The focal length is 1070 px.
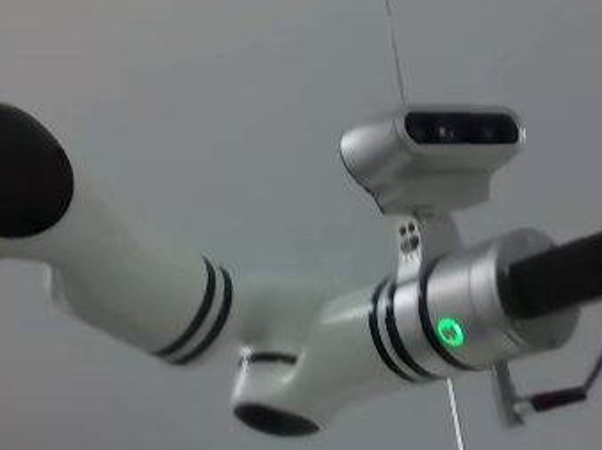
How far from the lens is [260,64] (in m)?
0.804

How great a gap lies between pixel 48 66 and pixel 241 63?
13.8 cm

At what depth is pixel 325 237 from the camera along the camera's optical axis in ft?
2.639

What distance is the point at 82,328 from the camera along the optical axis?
80.4 cm

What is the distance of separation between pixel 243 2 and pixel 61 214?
0.391m

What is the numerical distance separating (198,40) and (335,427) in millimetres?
305

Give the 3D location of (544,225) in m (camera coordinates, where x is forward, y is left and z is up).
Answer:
(0.808, -0.184, 0.000)

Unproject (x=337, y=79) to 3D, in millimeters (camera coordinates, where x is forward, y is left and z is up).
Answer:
(805, -27, 108)

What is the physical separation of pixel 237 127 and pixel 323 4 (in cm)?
11.0

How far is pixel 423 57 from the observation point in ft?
2.644

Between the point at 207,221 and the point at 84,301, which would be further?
the point at 207,221

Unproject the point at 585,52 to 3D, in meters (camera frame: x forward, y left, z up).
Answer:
(0.808, -0.213, 0.129)

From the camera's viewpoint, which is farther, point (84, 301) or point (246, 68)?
point (246, 68)

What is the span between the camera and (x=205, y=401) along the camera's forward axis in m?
0.805

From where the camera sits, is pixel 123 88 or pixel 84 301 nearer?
pixel 84 301

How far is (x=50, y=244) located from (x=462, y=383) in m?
0.432

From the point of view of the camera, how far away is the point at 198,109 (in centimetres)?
80.4

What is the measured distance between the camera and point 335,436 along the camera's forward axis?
2.645ft

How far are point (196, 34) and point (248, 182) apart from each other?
113 millimetres

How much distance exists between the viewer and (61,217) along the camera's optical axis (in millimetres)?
452

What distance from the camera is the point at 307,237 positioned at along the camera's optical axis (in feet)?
2.638
